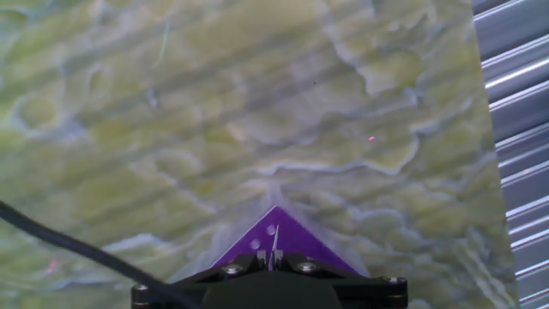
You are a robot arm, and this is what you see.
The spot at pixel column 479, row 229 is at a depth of 38.2 centimetres.
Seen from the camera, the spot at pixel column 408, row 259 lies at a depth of 38.6 centimetres.
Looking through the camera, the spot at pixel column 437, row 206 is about 36.6 centimetres away.
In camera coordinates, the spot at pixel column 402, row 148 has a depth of 34.0 centimetres.
